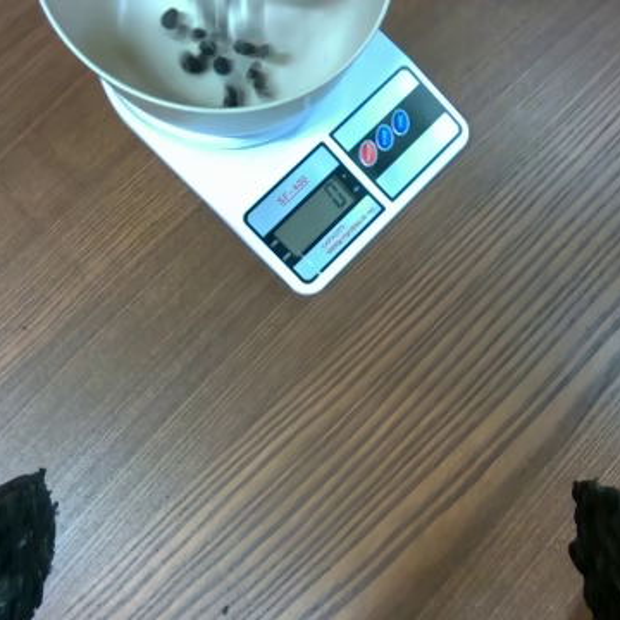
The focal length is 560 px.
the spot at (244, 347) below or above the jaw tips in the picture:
Above.
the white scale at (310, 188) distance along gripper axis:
0.256 m.
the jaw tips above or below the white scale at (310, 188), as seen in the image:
Below.
